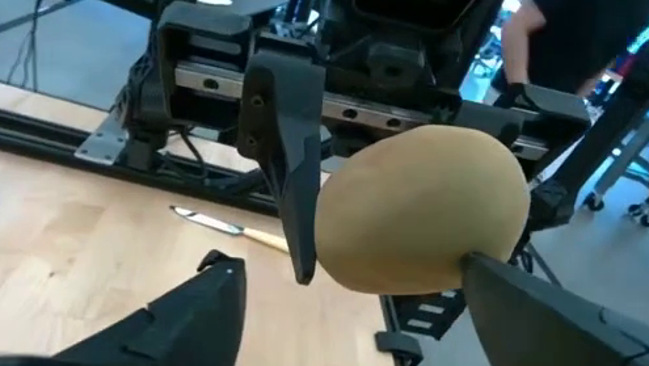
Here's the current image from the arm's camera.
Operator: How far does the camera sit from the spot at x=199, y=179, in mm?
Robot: 632 mm.
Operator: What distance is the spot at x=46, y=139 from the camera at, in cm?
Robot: 59.5 cm.
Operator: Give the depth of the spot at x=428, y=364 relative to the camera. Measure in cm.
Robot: 165.5 cm.
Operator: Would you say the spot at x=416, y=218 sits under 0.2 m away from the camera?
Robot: Yes.
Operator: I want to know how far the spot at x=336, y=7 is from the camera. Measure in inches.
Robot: 6.9 in.
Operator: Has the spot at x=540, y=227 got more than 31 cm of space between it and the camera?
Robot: Yes.
